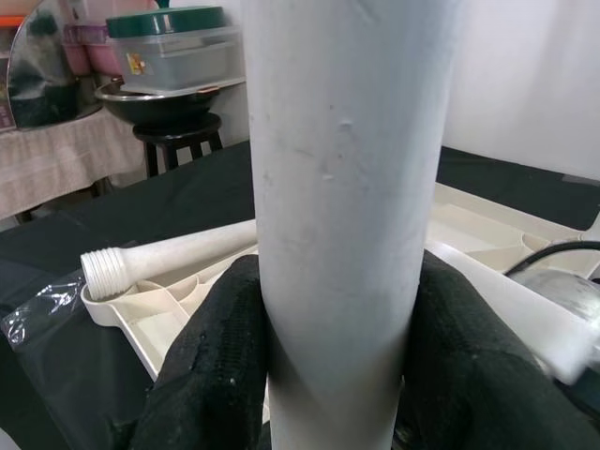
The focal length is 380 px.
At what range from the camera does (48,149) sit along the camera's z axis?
95.9 cm

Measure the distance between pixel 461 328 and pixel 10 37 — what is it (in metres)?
1.201

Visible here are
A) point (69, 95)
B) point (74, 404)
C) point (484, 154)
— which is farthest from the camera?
point (69, 95)

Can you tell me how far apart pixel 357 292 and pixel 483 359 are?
0.070 ft

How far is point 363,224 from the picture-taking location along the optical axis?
0.058 m

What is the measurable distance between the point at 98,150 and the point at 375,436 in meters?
1.168

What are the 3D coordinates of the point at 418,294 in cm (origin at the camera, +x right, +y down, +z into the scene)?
(2.2, 1.3, 7.3)

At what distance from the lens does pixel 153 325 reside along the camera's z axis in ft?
1.104

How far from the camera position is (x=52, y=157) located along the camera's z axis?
38.38 inches

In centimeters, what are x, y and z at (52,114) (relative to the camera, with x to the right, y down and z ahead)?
(-64.1, -28.7, 95.8)

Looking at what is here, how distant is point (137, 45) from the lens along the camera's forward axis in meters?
0.901

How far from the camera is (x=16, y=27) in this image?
0.899 m

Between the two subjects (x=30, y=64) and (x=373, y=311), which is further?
(x=30, y=64)

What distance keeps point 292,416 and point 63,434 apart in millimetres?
304

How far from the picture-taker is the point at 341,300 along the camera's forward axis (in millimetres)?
63

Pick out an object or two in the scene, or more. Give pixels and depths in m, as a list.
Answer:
- leg (337,188): 0.057 m

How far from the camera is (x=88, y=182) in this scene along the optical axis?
1.080 m

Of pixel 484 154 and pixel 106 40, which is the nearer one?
pixel 484 154
